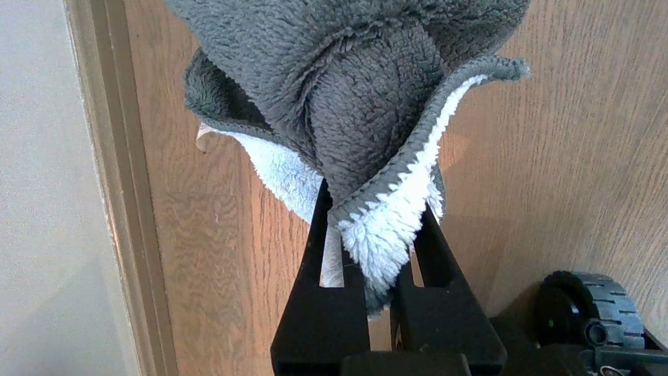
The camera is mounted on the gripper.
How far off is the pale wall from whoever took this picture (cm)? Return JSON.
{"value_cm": 31.3}
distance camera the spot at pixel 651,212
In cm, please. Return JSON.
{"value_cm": 49.4}
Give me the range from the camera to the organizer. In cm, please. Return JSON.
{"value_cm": null}
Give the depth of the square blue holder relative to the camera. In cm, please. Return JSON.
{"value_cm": null}
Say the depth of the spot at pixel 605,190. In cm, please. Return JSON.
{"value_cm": 48.4}
